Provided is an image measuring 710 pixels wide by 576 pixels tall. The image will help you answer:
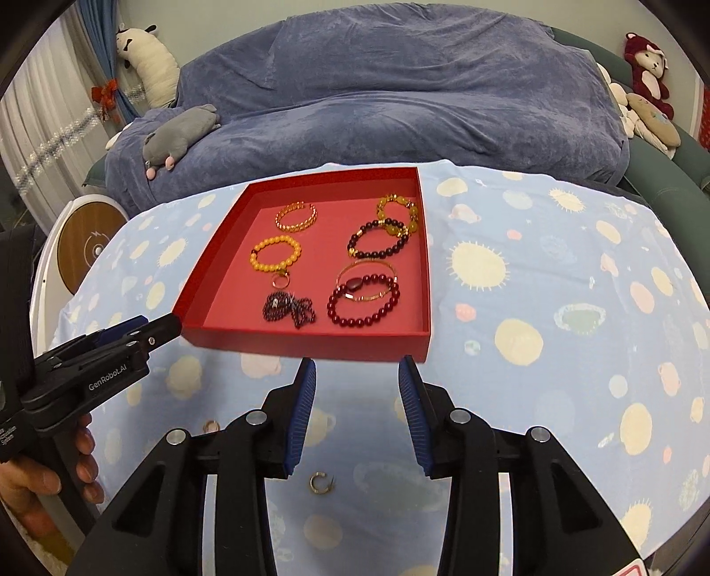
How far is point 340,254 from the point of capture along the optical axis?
30.6 cm

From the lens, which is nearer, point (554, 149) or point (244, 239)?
point (244, 239)

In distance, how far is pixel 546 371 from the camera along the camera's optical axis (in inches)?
7.38

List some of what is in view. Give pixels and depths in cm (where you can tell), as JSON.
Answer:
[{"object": "dark bead strand", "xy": [289, 310]}, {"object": "red tray", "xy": [311, 344], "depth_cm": 20.5}, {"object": "dark red bead bracelet", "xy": [362, 306]}]

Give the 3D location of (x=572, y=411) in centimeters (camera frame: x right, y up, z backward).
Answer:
(17.9, -9.4, -16.1)

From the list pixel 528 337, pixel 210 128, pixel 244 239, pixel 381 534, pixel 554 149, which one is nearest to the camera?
pixel 381 534

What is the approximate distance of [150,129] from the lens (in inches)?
34.55

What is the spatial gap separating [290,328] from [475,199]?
0.287m

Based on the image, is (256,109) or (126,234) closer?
(126,234)

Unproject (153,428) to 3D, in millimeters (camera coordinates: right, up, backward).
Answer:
(-212, -136, -206)

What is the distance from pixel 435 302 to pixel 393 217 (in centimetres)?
13.8

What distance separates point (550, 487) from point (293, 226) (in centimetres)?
35.1

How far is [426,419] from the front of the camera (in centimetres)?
8.0

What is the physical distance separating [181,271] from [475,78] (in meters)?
1.221

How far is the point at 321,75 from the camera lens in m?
0.898

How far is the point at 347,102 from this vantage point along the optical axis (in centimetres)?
82.5

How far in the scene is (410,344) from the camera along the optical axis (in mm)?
189

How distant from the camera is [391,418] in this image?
193 millimetres
